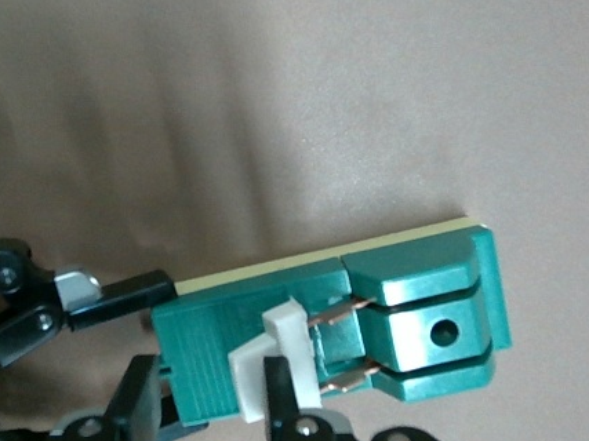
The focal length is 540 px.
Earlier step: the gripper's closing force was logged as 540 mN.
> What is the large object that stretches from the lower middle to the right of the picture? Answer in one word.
Switch
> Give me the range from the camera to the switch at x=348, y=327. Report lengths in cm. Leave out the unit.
18.0
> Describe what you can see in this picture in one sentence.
A green knife switch with copper-coloured contacts and a white piece in the middle lies on a plain greyish-brown surface, with black gripper parts at the lower left and bottom.
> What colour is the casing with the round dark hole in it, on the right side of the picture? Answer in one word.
Green
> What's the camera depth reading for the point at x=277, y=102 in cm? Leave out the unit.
19.4
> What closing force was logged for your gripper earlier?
The logged closing force was 540 mN.
